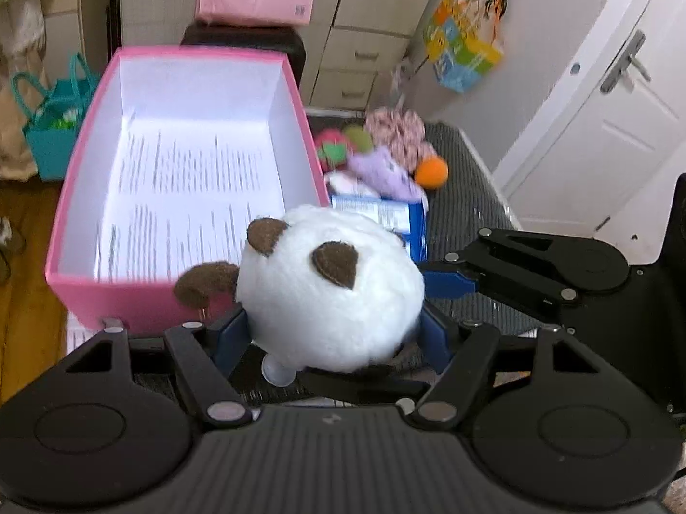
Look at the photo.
The fluffy round white plush @ (329, 296) or the pink box @ (99, 282): which one is nearer the camera?

the fluffy round white plush

15 centimetres of clearance, enough for the fluffy round white plush @ (329, 296)? Return a boolean.

True

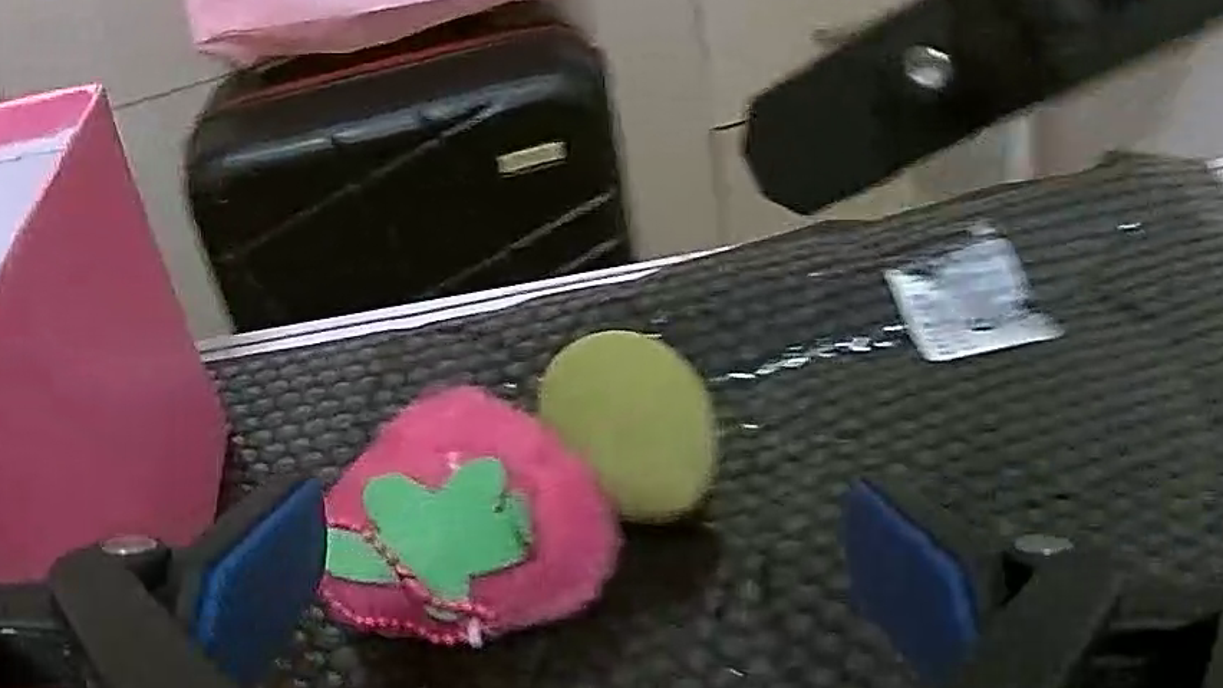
The pink box @ (89, 345) or the counter @ (1209, 417): which one is nearer the camera?

the pink box

